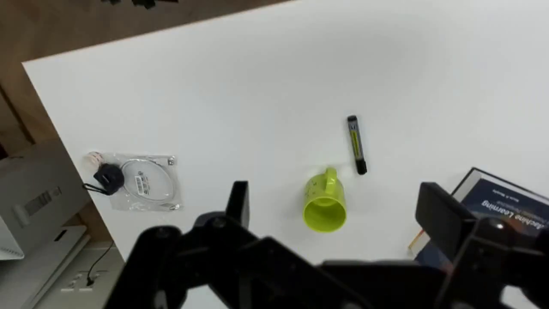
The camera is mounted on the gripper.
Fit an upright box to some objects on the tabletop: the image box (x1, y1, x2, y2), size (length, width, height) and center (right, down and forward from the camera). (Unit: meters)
black marker pen: [347, 115, 367, 175]; [0.124, 0.019, 0.019]; [0.165, -0.018, 0.629] m

